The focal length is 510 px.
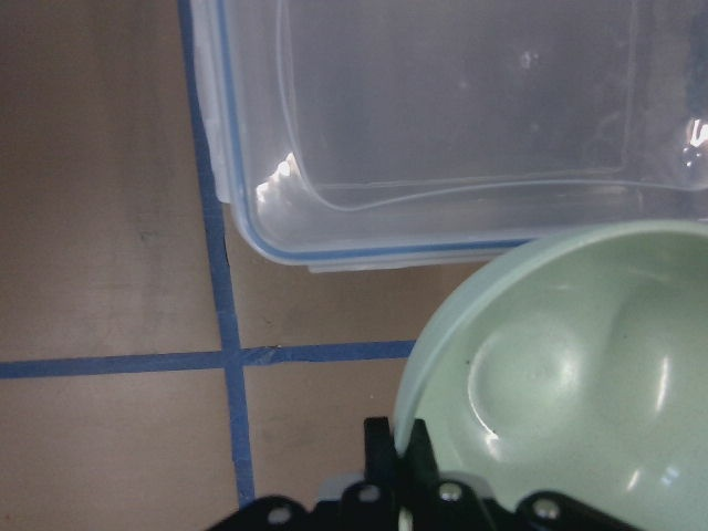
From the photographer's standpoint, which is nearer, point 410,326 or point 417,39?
point 417,39

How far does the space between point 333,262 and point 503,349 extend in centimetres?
6.8

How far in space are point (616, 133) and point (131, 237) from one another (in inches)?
9.73

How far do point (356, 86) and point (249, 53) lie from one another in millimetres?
52

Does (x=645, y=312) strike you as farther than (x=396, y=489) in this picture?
Yes

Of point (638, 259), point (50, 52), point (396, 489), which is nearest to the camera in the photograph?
point (396, 489)

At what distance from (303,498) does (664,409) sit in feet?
0.67

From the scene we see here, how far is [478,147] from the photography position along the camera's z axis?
252 mm

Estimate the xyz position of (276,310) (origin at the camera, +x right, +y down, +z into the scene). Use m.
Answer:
(-0.042, 0.024, 0.272)

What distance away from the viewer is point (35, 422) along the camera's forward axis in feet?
0.93

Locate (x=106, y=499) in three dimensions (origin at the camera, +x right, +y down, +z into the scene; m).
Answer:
(-0.145, 0.136, 0.298)

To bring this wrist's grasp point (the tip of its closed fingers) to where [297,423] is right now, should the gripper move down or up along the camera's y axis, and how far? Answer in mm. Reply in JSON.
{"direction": "down", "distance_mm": 31}

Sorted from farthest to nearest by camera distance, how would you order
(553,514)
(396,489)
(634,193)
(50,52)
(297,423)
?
(297,423)
(634,193)
(50,52)
(396,489)
(553,514)

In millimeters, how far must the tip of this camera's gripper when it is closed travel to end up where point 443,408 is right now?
29

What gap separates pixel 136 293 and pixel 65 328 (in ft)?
0.14

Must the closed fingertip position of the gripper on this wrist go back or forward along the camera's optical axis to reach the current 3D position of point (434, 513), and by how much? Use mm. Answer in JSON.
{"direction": "back", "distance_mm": 53}

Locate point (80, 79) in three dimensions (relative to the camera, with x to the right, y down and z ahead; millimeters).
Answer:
(-129, -87, 240)

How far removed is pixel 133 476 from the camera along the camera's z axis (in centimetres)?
29.4

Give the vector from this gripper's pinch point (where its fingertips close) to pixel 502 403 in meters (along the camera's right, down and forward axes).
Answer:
(0.041, -0.008, 0.026)

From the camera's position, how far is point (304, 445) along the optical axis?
0.29m

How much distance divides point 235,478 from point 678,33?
1.071 ft

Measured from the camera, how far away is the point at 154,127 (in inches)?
9.70

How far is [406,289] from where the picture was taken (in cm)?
27.1

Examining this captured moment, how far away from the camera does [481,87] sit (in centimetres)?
24.5

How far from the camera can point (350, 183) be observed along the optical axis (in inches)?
10.03

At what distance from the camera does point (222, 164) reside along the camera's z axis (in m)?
0.18
